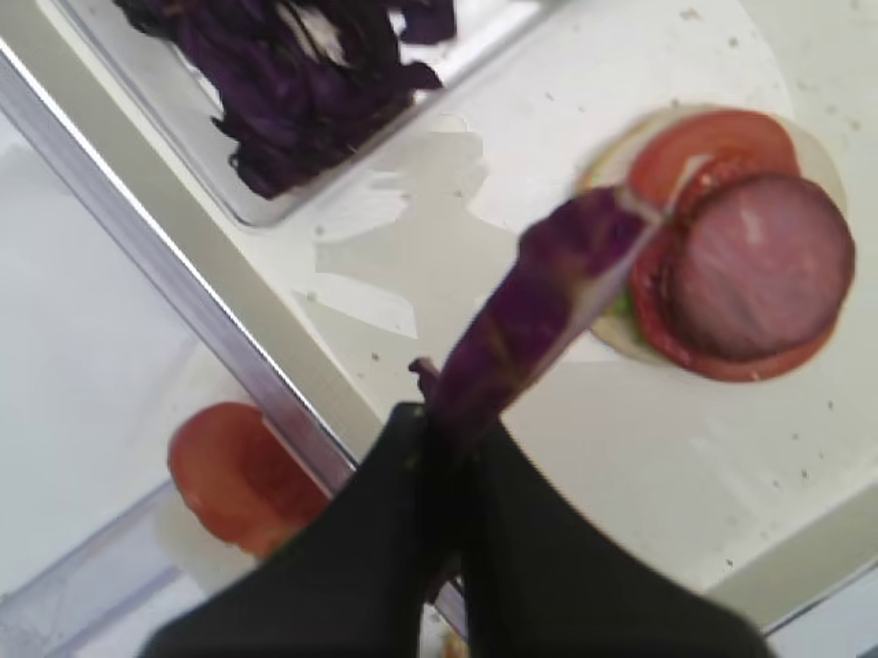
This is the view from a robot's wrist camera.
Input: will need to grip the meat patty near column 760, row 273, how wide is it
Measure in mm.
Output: 51 mm.
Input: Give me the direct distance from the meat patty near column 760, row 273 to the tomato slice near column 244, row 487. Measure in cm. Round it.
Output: 17 cm.
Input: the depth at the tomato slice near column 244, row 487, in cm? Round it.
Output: 21 cm.
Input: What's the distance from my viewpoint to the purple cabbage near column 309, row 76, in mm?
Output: 206 mm.
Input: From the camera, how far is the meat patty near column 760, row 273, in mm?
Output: 207 mm.
